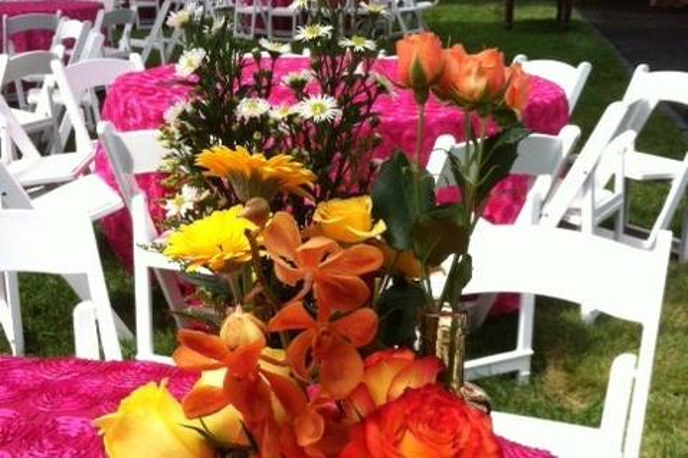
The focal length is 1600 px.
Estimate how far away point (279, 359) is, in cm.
197.6
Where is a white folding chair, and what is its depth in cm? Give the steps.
Position in the image: (543, 174)
Opposite edges: (494, 373), (526, 137)
Apparent size = sqrt((526 - 494)^2 + (373 - 137)^2) = 238 px
True size ≈ 69.5 cm
Distance = focal length * true size / apparent size = 1600 * 69.5 / 238 = 467.2 cm
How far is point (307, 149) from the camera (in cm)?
233.3
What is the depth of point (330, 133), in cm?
233.4
